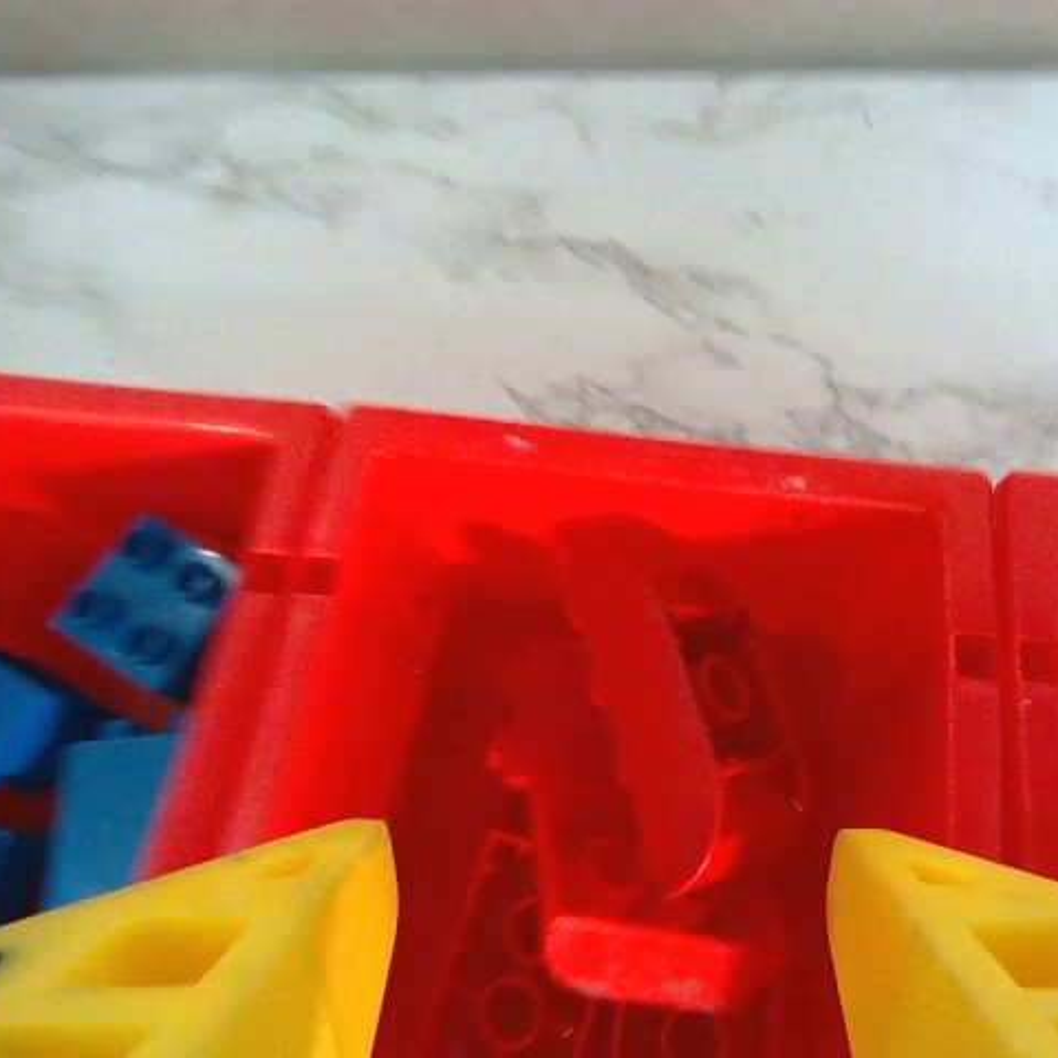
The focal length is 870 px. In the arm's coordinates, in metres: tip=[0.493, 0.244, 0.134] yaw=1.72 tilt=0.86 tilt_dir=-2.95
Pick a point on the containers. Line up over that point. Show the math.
Containers: pixel (631, 474)
Where the gripper would land: (631, 895)
Gap right in the picture: about 0.001 m
Gap up in the picture: about 0.069 m
Picture right, in the arm's axes = (cos(yaw), sin(yaw)) = (cos(1.72), sin(1.72)) = (-0.149, 0.989)
Picture up, in the arm's axes = (-sin(yaw), cos(yaw)) = (-0.989, -0.149)
Move = gap right * picture right + gap up * picture up = 0.001 * (-0.149, 0.989) + 0.069 * (-0.989, -0.149) = (-0.068, -0.009) m
Target = tip + move = (0.493, 0.244) + (-0.068, -0.009) = (0.425, 0.235) m
Length of the move = sqrt((-0.068)^2 + (-0.009)^2) = 0.069 m
Lined up before the move (within 0.02 m)? 0.069 >= 0.02, so no
